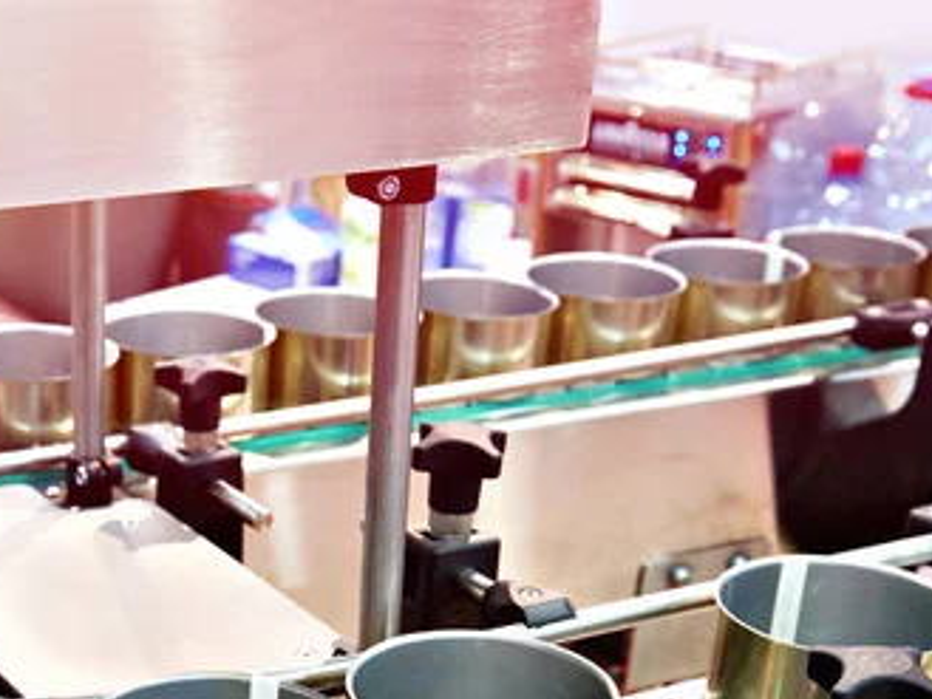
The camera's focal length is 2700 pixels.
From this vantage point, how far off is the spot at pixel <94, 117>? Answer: 0.813 m
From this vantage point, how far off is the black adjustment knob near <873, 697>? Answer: 0.941 m
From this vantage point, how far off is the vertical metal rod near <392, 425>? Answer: 1.032 m
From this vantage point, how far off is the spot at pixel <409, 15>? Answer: 0.863 m
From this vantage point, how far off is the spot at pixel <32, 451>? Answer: 1.367 m
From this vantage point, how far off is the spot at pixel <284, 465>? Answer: 1.368 m
